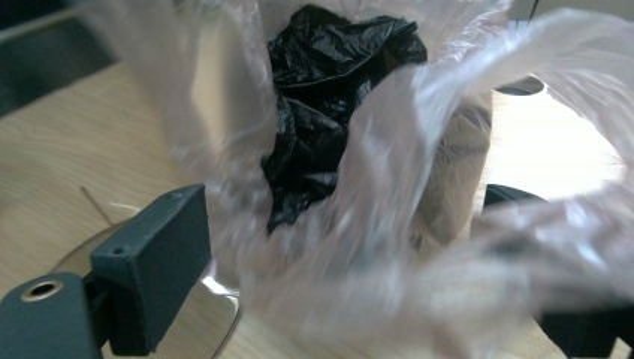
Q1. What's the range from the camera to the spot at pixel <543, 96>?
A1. About 31.2 centimeters from the camera.

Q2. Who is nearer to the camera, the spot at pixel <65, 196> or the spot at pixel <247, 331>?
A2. The spot at pixel <247, 331>, it seems.

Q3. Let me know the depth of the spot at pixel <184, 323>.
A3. Around 18.7 centimeters.

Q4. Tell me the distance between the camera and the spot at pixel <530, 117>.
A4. Estimated at 28.9 centimeters.

